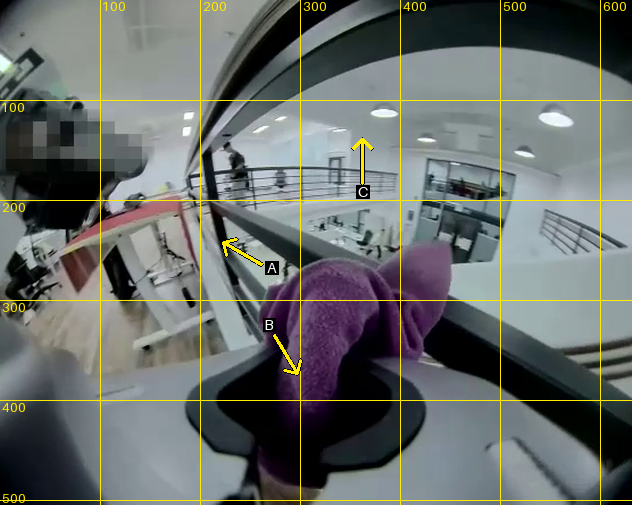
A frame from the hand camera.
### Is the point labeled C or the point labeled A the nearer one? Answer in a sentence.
Pretty sure it's the point labeled A.

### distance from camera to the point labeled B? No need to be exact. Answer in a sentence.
Its depth is about 8 centimetres.

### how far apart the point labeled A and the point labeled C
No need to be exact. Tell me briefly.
591 centimetres or so.

